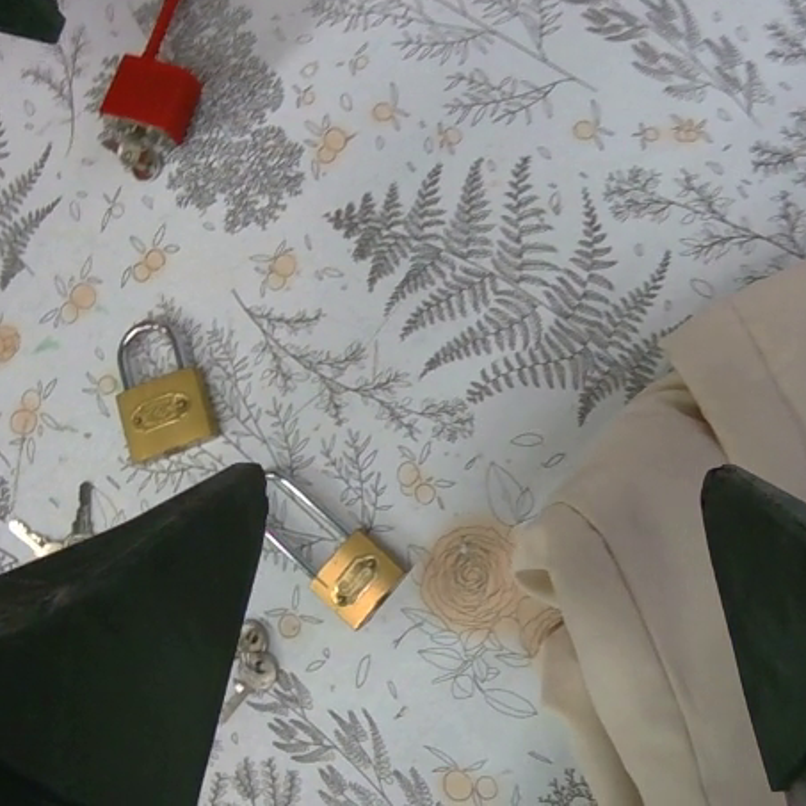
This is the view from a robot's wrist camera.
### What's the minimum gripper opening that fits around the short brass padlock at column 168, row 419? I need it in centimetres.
About 3.8cm.

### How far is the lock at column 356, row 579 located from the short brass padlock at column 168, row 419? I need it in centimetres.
About 10.3cm.

